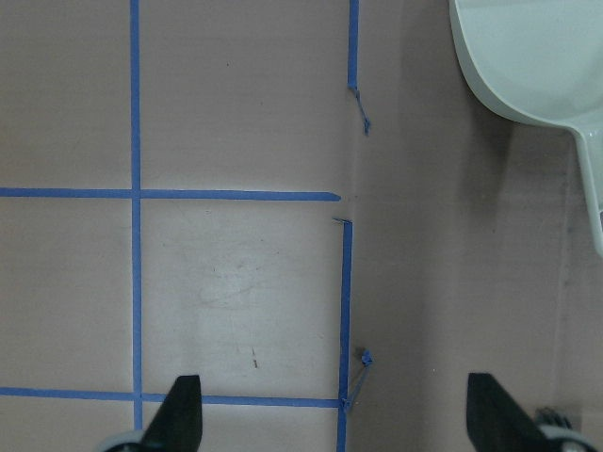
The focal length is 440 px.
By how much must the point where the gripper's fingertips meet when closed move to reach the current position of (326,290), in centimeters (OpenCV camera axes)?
(1.3, 1.4, 33.8)

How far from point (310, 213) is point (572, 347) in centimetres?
33.3

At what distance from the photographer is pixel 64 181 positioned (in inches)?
19.62

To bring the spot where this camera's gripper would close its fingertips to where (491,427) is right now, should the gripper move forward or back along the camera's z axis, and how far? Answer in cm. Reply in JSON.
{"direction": "back", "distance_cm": 3.4}

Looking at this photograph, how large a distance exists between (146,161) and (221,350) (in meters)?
0.233

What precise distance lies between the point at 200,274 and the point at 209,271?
1.1 cm

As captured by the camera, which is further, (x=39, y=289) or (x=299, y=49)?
(x=39, y=289)

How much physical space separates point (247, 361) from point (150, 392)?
12.2cm

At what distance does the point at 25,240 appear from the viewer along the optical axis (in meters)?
0.505

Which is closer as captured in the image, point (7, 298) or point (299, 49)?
point (299, 49)

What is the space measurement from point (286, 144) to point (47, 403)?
1.373 ft

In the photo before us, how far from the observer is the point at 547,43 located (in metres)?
0.466

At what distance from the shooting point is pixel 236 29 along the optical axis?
0.478m

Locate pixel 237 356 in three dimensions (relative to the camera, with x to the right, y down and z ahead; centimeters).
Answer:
(-7.7, 14.9, 50.7)

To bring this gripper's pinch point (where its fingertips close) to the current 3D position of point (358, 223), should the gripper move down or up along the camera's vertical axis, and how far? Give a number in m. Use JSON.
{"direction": "up", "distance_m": 0.062}

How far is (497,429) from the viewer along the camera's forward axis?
122mm

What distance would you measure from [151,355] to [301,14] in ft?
1.384

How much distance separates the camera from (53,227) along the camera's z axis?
50.3 centimetres

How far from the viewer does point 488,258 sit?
48.8 cm

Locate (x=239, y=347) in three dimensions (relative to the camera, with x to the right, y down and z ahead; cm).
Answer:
(-7.4, 13.8, 50.6)

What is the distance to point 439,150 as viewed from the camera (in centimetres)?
48.1

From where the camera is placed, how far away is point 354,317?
499 mm

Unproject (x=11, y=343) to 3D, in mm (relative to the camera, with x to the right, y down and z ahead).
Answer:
(-346, 137, 515)

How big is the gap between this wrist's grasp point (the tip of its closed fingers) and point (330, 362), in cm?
35.8
